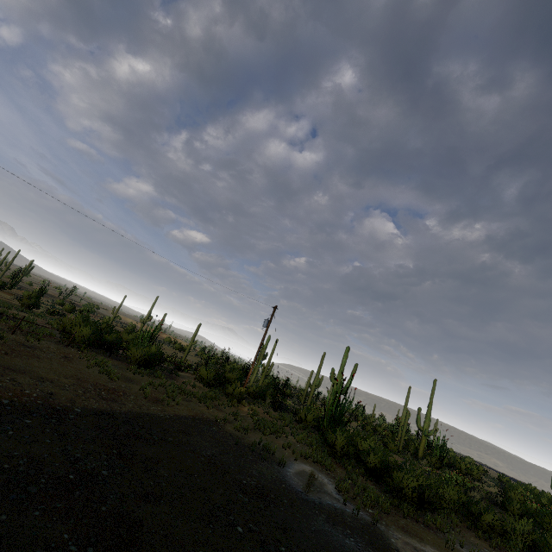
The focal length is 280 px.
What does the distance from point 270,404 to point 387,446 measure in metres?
16.4

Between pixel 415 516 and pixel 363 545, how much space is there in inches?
275

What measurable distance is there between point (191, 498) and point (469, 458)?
9864 cm

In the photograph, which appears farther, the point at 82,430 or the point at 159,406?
the point at 159,406

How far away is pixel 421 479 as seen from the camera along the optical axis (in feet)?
38.9

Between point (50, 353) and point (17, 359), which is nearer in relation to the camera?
point (17, 359)

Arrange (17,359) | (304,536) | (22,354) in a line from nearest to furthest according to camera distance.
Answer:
(304,536) < (17,359) < (22,354)

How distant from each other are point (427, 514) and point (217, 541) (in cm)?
1194

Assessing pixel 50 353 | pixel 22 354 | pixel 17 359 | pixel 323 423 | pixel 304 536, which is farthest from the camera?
pixel 323 423

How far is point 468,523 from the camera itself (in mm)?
13773

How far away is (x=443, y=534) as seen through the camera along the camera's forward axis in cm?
1130

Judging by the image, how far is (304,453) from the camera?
14.1 meters

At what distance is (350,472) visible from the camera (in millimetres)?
14406

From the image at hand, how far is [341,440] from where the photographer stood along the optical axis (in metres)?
16.5

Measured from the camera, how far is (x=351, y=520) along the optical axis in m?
8.78

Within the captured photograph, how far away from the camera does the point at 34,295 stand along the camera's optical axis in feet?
161

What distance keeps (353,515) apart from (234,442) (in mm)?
5125

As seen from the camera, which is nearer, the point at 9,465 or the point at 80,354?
the point at 9,465

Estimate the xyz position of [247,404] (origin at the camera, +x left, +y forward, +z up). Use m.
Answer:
(2.18, 20.86, -9.75)

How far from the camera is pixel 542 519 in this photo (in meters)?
18.8

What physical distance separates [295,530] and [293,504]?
149cm

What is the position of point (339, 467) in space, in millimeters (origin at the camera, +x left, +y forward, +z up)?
(-3521, 15328, -10610)

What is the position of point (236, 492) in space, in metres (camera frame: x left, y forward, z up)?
(1.04, 7.34, -5.75)
